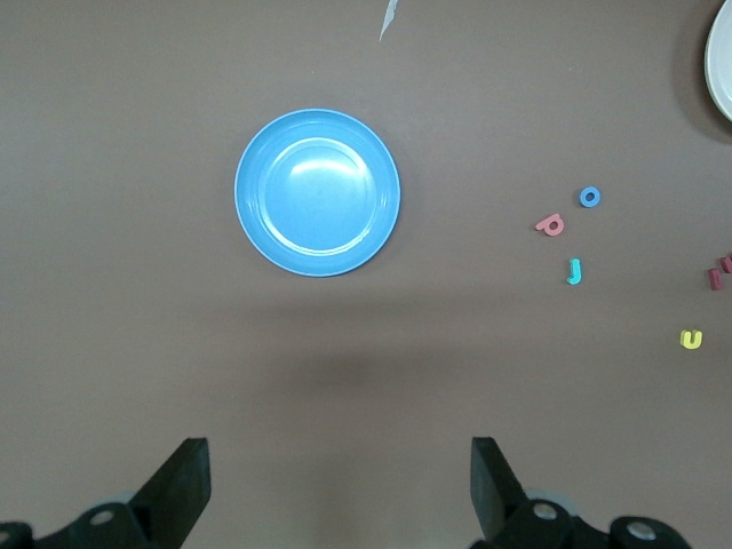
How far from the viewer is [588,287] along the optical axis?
573 millimetres

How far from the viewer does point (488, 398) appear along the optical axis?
1.958 ft

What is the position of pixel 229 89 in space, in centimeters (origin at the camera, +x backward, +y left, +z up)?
(-53.2, 16.9, 22.9)

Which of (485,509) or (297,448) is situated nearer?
(485,509)

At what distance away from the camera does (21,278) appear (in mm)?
570

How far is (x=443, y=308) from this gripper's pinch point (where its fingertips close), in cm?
42.7

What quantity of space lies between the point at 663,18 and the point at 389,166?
0.367 metres

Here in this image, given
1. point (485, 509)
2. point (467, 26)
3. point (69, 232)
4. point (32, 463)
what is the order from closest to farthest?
1. point (485, 509)
2. point (467, 26)
3. point (69, 232)
4. point (32, 463)

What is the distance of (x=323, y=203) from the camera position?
552 mm

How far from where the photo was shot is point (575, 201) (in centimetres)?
55.5

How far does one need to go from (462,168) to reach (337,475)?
17.51 inches

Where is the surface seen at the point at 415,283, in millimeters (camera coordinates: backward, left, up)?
(-572, -59, -5)

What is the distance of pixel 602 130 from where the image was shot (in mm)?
541

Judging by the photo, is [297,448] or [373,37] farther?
[297,448]

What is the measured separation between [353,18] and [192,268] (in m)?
0.363

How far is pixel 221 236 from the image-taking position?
56.1 centimetres

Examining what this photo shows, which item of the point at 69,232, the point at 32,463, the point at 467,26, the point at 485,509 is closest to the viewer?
the point at 485,509

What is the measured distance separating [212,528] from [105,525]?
63.1cm

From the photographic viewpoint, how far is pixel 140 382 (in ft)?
1.946

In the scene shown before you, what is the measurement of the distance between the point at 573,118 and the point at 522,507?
1.776ft

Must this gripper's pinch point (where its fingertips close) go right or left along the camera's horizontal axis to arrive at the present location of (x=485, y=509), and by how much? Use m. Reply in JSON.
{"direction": "right", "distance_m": 0.045}

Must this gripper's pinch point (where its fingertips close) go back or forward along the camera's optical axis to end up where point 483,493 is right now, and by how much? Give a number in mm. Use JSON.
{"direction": "back", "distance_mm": 31}

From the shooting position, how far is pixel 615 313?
0.579 m

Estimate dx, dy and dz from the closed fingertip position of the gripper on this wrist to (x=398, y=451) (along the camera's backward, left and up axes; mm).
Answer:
(-445, -50, -174)

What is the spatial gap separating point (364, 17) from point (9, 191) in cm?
48.9

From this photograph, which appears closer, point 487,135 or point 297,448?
point 487,135

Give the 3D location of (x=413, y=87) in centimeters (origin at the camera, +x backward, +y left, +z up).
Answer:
(-53.3, -5.3, 23.2)
